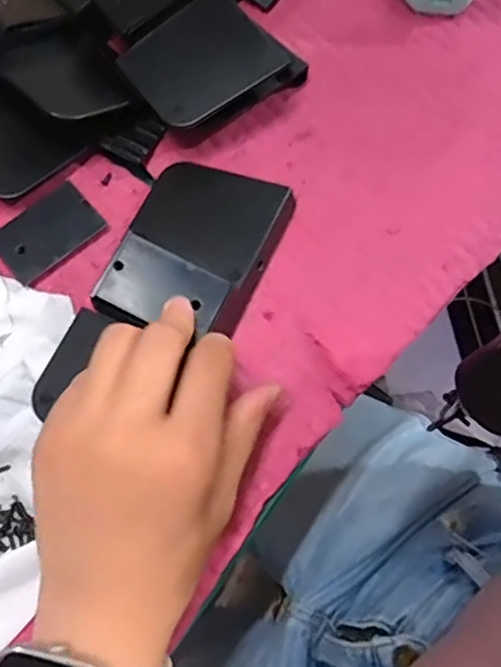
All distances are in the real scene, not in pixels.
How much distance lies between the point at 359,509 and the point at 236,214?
11.35 inches

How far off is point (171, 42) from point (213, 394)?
0.647 ft

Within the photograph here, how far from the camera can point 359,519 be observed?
0.505 m

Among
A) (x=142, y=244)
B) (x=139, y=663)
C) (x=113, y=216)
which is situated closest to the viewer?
(x=139, y=663)

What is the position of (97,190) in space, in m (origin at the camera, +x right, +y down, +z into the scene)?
(-0.086, -0.081, 0.337)

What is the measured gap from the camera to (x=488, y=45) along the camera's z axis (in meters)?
0.385

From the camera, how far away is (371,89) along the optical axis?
36.6cm

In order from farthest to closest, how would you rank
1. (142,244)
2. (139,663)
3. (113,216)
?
(113,216) > (142,244) > (139,663)

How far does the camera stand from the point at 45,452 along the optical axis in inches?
9.41

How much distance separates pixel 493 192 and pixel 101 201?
8.75 inches

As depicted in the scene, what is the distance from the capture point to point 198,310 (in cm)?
29.7

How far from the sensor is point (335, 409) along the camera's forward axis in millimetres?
317

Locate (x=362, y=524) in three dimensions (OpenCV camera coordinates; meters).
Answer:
(0.085, 0.146, 0.502)

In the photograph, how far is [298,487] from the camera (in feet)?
1.727

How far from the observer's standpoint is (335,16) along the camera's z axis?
0.386 meters

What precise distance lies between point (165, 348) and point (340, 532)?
32.0 cm

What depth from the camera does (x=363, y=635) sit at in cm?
41.8

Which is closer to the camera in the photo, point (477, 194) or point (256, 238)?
point (256, 238)

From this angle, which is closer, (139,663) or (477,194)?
(139,663)

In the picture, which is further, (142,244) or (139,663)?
(142,244)

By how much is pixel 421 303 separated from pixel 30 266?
0.678 feet

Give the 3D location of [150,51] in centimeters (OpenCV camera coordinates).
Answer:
(-5.4, -15.2, 31.9)

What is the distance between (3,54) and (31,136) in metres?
0.045
